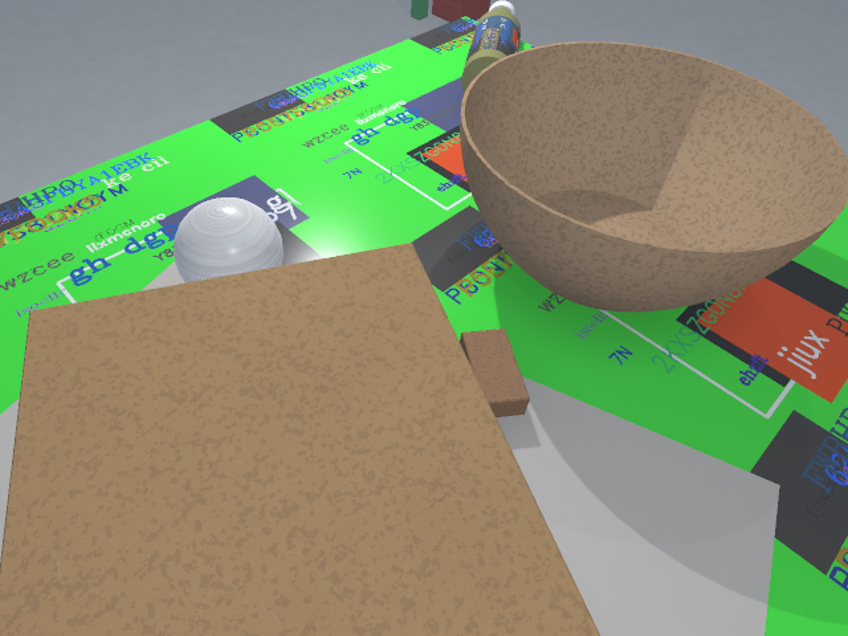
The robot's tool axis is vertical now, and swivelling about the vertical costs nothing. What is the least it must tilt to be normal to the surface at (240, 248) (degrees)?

49°

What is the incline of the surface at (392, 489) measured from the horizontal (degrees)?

0°

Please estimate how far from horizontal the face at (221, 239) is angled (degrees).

36°

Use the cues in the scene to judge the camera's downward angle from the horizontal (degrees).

49°

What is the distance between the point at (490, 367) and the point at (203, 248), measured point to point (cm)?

17.8 centimeters

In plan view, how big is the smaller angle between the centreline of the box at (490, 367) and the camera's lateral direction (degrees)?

79°

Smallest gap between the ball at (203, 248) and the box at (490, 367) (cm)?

11.9 centimeters

